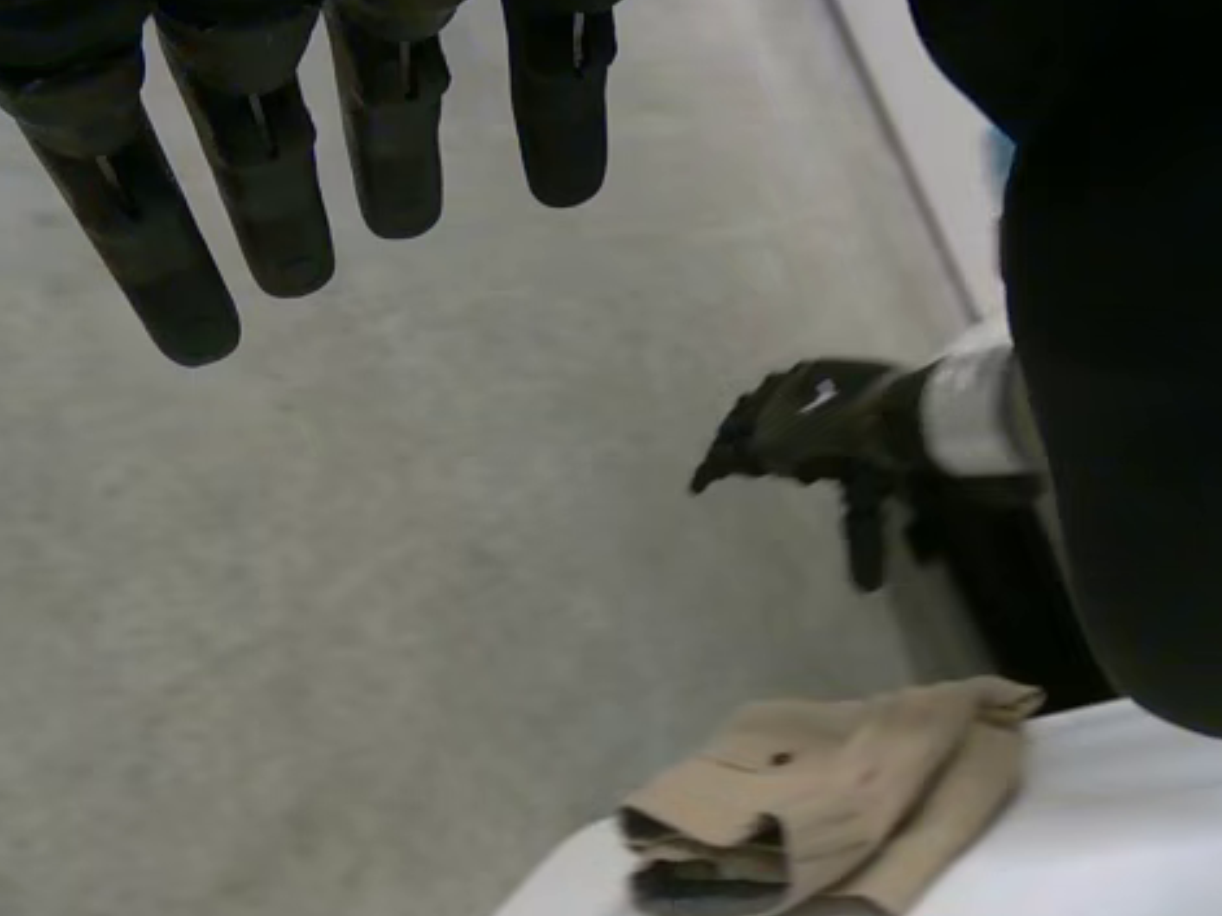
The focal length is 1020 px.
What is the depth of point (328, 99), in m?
1.030
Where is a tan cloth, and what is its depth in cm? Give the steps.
Location: (836, 800)
Edges: (622, 834), (1012, 789)
Apparent span = √((1012 - 622)² + (834 - 789)²) = 393 px
Physical span ≈ 24.5 cm
Depth = focal length × physical span / apparent span = 1020 × 24.5 / 393 = 63.6 cm
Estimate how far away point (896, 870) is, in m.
0.570
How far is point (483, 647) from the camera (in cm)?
96.2
